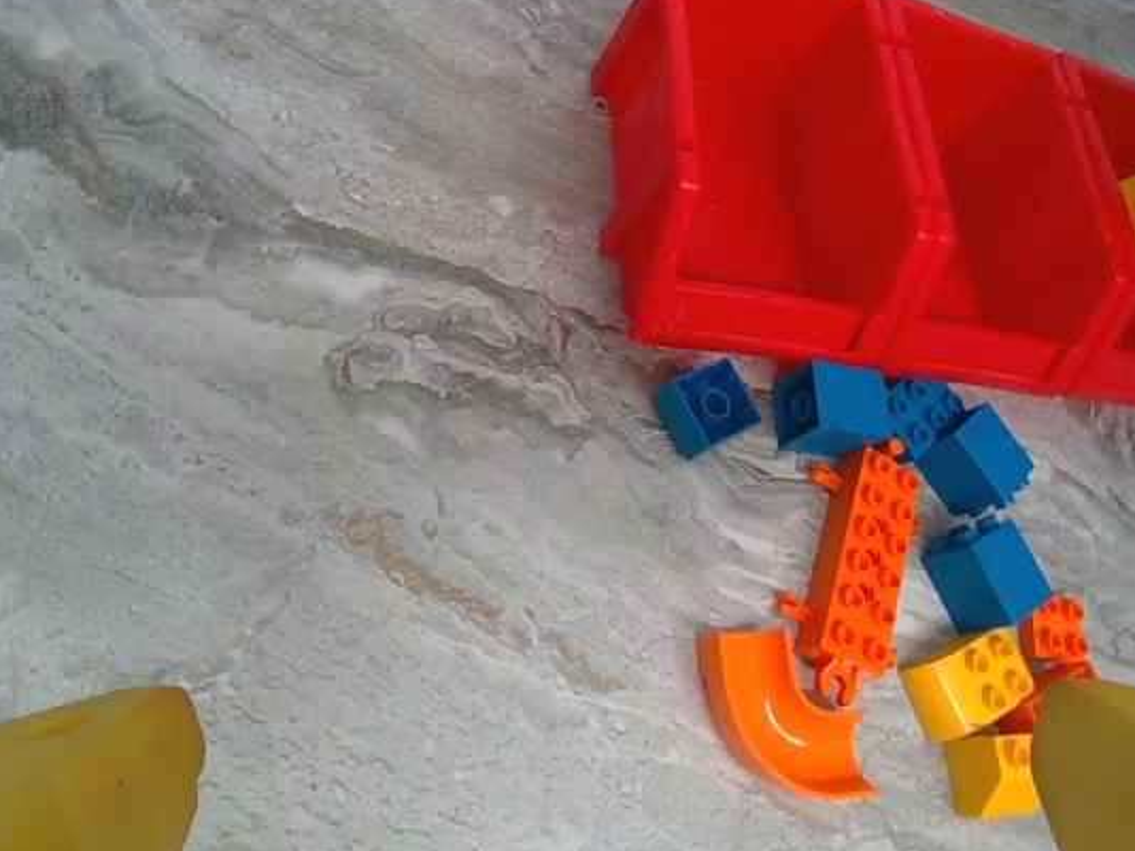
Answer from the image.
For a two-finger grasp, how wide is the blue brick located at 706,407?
37 mm
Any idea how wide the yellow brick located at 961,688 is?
35 mm
